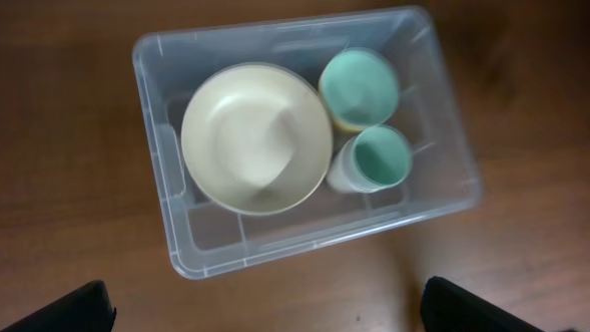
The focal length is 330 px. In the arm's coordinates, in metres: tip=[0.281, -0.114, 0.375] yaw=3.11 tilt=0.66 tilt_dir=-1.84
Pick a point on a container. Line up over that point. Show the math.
Container: at (221, 241)
Where the gripper would land: (222, 252)
Offset right in the picture ≈ -0.001 m
Offset up in the picture ≈ 0.016 m
Picture right, in the arm's axes = (cos(yaw), sin(yaw)) = (cos(3.11), sin(3.11)) = (-1.000, 0.032)
Picture up, in the arm's axes = (-sin(yaw), cos(yaw)) = (-0.032, -1.000)
Move = offset right × picture right + offset up × picture up = -0.001 × (-1.000, 0.032) + 0.016 × (-0.032, -1.000) = (0.000, -0.016) m
New position = tip + move = (0.281, -0.114) + (0.000, -0.016) = (0.281, -0.130) m
Distance to move = √(0.000² + (-0.016)²) = 0.016 m
Lined up before the move (within 0.02 m)? 0.016 < 0.02, so yes
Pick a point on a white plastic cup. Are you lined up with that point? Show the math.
White plastic cup: at (371, 167)
Where the gripper would land: (222, 252)
Offset right in the picture ≈ 0.202 m
Offset up in the picture ≈ 0.119 m
Picture right, in the arm's axes = (cos(yaw), sin(yaw)) = (cos(3.11), sin(3.11)) = (-1.000, 0.032)
Picture up, in the arm's axes = (-sin(yaw), cos(yaw)) = (-0.032, -1.000)
Move = offset right × picture right + offset up × picture up = 0.202 × (-1.000, 0.032) + 0.119 × (-0.032, -1.000) = (-0.206, -0.113) m
New position = tip + move = (0.281, -0.114) + (-0.206, -0.113) = (0.075, -0.227) m
Distance to move = √((-0.206)² + (-0.113)²) = 0.235 m
Lined up (within 0.02 m)? 0.235 ≥ 0.02, so no
